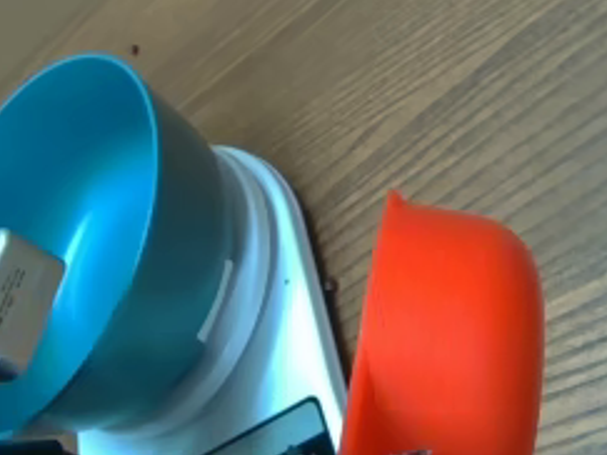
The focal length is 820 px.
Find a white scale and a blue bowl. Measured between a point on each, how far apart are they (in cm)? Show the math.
White scale: pixel (258, 403), depth: about 33.8 cm
Blue bowl: pixel (86, 173), depth: about 40.5 cm
Difference in the image plane: about 13.7 cm
Depth difference = 40.5 - 33.8 = 6.7 cm
Total distance = sqrt(difference in the image plane^2 + depth difference^2) = sqrt(13.7^2 + 6.7^2) = 15.3 cm
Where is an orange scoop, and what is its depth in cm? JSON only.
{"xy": [448, 373], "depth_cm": 12.0}
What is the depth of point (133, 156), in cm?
39.4
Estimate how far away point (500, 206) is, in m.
0.33
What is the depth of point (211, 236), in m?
0.32
